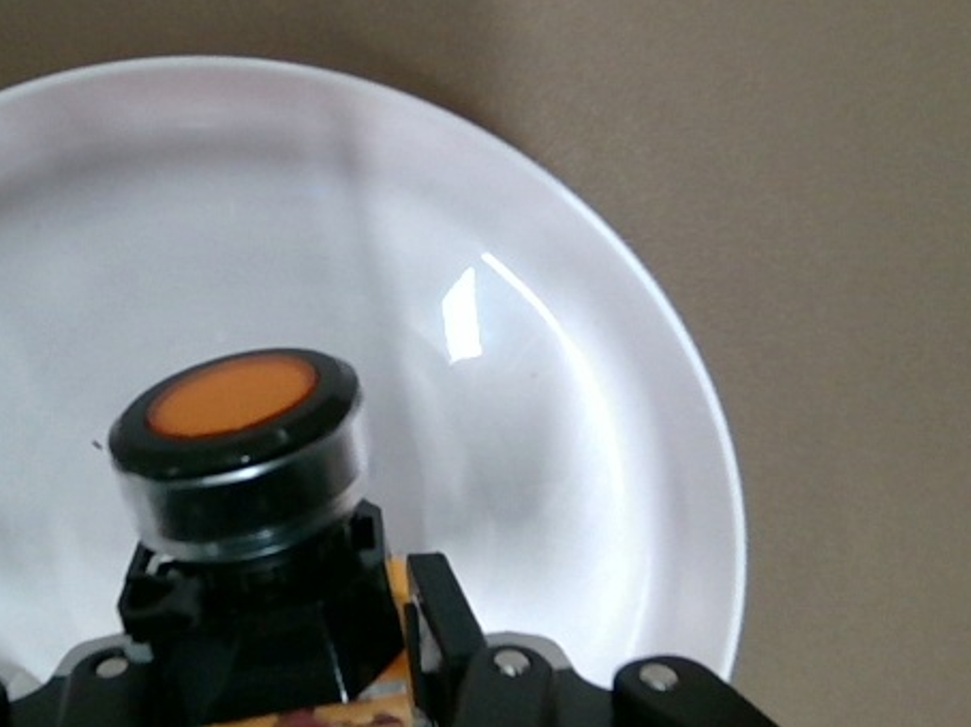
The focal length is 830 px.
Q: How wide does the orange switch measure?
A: ~1.3 inches
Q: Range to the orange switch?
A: ~4.1 inches
